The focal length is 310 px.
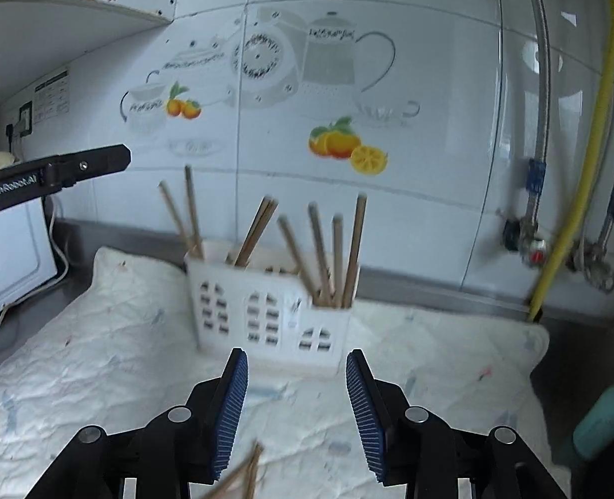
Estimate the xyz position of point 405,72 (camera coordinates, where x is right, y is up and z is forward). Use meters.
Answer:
(0.119, 0.214, 0.312)

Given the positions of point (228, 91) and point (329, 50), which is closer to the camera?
point (329, 50)

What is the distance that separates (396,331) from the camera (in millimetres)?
392

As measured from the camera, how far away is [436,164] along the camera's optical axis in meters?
0.344

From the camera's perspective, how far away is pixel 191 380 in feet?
1.099

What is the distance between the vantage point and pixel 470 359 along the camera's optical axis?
376mm

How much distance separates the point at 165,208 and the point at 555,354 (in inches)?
26.47

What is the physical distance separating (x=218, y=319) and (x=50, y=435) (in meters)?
0.262

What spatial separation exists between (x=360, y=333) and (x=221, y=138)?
335 mm

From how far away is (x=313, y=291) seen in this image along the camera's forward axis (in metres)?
0.311

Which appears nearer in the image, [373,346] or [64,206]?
[373,346]

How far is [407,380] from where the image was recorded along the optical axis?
0.367 meters

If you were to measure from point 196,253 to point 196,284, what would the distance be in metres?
0.038

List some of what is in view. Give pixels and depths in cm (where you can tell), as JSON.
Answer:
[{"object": "white slotted utensil holder", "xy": [270, 310], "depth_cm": 33.0}, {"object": "quilted white mat", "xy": [95, 370], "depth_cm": 31.4}, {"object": "yellow hose", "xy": [588, 175]}, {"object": "teal soap bottle", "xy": [608, 416]}]

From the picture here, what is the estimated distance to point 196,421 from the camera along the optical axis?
0.068 metres

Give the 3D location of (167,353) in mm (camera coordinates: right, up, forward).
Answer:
(-190, -139, 371)

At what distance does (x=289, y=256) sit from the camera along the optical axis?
0.374m

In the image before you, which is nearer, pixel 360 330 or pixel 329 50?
pixel 329 50
